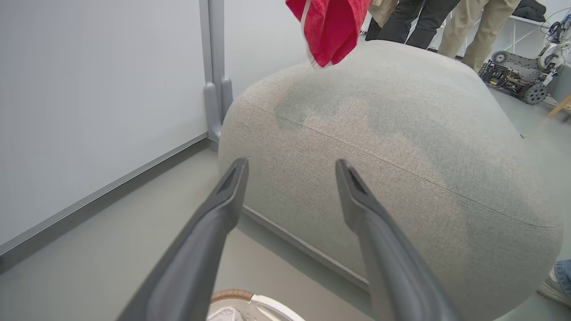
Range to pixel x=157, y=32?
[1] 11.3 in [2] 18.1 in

2

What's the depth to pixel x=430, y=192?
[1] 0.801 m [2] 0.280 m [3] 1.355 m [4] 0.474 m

2

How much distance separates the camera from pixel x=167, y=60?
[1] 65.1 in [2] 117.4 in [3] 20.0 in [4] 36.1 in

3

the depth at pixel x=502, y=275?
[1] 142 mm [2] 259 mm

2

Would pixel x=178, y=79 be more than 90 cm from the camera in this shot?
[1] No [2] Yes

1

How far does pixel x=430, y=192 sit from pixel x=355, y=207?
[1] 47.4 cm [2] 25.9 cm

2

